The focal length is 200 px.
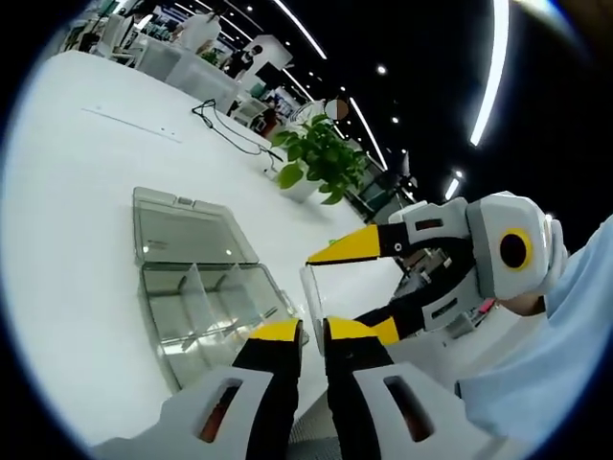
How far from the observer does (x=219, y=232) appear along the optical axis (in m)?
0.262

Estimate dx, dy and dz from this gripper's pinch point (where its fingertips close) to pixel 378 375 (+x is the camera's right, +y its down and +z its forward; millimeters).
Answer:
(20, -8, -62)

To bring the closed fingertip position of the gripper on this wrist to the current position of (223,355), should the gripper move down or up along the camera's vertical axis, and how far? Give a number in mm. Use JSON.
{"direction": "down", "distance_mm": 70}

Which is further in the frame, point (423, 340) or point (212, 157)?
point (212, 157)

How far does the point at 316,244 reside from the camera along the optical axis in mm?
572

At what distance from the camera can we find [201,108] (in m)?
0.650

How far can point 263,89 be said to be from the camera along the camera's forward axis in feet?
10.081

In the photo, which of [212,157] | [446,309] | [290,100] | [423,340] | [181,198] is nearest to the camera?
[446,309]

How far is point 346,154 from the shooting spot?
619mm

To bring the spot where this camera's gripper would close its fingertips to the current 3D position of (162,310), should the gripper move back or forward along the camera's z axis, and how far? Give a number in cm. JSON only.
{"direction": "forward", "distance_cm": 2.8}

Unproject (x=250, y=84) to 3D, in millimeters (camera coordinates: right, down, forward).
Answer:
(-1131, -2674, 2928)

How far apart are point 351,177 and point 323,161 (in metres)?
0.118

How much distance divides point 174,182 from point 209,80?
91.8cm

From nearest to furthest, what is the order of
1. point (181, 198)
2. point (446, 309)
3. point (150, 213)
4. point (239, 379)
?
point (239, 379)
point (446, 309)
point (150, 213)
point (181, 198)

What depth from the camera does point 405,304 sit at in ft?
0.392

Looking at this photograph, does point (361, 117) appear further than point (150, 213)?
Yes

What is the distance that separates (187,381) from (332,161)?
628 millimetres

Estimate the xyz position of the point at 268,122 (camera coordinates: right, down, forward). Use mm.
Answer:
(-848, -2117, 3551)

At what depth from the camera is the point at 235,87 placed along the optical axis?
0.900m

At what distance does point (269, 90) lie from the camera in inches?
124.80

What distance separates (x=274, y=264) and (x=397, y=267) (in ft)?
4.806

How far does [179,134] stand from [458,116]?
3.885m

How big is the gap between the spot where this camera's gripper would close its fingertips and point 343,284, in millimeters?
419

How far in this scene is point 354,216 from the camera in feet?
5.598

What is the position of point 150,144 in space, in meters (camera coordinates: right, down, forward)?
(-0.321, -0.169, 0.282)

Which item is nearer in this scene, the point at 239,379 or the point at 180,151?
the point at 239,379

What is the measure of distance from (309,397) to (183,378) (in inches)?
6.16
